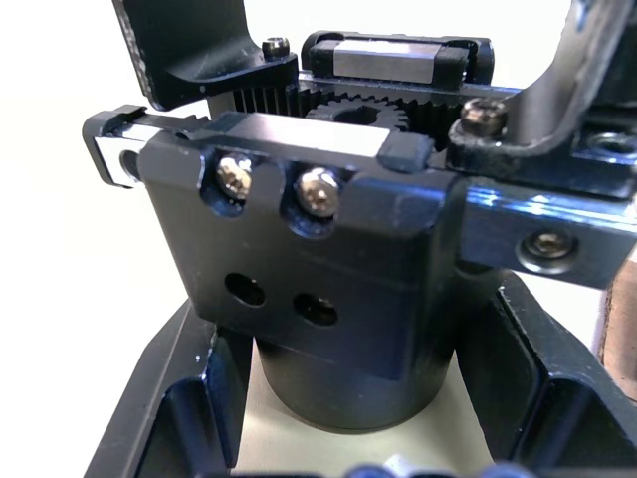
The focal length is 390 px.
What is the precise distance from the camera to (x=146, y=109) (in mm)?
67

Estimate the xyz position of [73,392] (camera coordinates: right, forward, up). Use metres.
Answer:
(-0.060, 0.094, -0.038)

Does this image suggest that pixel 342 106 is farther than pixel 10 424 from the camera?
No

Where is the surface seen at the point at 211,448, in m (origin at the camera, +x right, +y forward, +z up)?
(-0.018, 0.064, -0.035)

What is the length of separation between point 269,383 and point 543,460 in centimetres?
5.5

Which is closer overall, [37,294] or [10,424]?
[10,424]

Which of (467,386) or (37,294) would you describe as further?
(37,294)

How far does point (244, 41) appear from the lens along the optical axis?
7.2 cm

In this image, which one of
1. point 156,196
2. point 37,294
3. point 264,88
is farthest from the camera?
point 37,294

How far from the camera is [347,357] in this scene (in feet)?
0.178

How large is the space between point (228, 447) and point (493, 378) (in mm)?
47

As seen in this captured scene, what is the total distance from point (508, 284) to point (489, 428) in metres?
0.026

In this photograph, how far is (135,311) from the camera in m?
0.111

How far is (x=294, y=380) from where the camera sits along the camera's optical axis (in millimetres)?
74

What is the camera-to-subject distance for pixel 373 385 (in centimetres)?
6.8

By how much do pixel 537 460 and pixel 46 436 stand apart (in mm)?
99

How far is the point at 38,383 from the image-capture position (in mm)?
96

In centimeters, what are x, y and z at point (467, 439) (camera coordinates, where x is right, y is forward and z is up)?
(3.1, 8.3, -4.3)

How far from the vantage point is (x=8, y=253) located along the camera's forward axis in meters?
0.132

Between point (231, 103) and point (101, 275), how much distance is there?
81 millimetres

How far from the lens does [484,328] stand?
68mm

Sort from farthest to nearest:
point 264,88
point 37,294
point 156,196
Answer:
point 37,294
point 264,88
point 156,196

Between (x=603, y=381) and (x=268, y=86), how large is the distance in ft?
0.237
